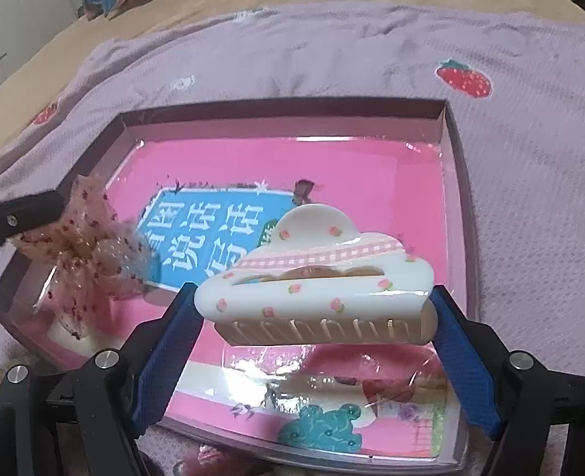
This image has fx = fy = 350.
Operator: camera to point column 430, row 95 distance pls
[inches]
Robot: About 10.4 inches.
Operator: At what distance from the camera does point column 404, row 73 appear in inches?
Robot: About 11.5 inches.
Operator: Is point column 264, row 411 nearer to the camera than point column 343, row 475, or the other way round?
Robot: Point column 343, row 475.
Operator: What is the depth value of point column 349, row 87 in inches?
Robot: About 11.5 inches.
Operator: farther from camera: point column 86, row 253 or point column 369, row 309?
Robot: Point column 86, row 253.
